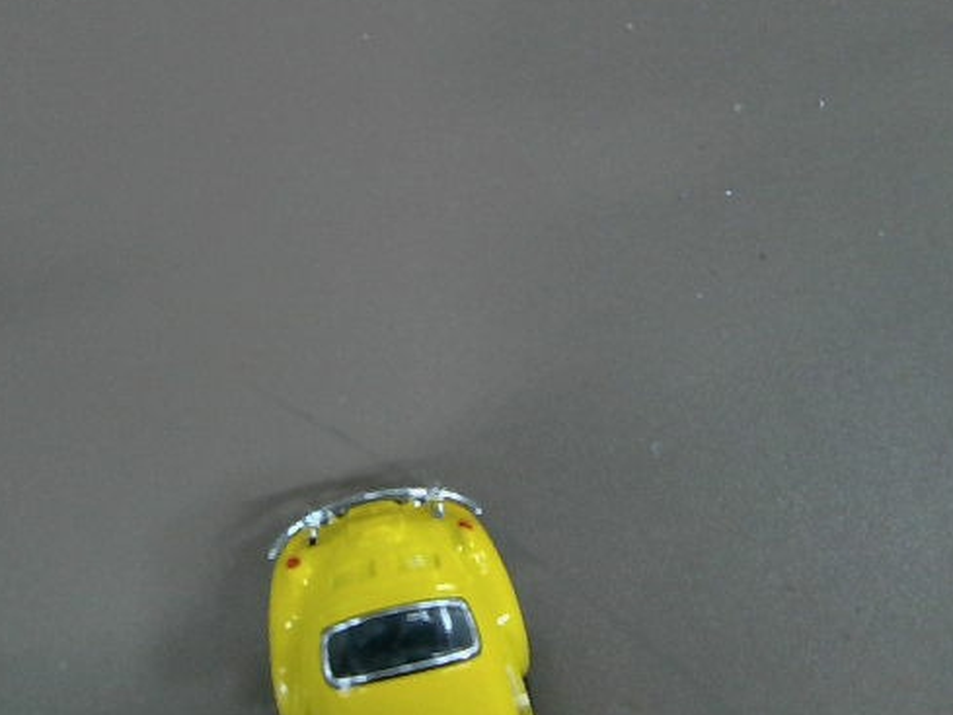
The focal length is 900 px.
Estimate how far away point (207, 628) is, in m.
0.181
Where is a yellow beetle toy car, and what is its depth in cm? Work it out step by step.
Location: (396, 626)
Edges: (269, 610), (519, 610)
Apparent span = 519 − 269 = 250 px
Real span ≈ 4.6 cm
Distance = focal length × real span / apparent span = 900 × 4.6 / 250 = 16.6 cm
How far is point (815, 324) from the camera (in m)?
0.197
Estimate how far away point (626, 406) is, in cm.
19.2
